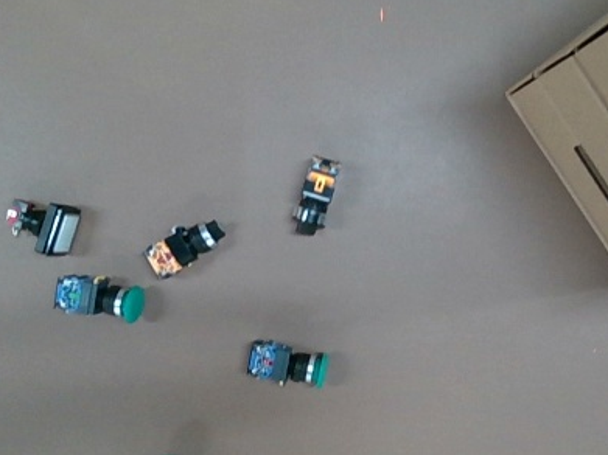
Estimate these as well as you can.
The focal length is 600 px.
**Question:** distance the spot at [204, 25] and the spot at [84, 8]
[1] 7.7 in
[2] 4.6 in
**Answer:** [2]

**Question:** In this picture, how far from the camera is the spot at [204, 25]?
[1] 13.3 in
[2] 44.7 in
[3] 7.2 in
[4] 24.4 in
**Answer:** [4]

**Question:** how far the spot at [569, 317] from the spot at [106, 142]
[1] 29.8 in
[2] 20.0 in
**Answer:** [2]

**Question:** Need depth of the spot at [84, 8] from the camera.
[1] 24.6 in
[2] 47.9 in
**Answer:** [1]

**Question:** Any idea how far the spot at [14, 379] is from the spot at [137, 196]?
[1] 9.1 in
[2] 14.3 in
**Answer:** [1]

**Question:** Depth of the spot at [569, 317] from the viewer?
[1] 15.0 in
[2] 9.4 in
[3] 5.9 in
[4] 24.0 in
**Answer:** [4]

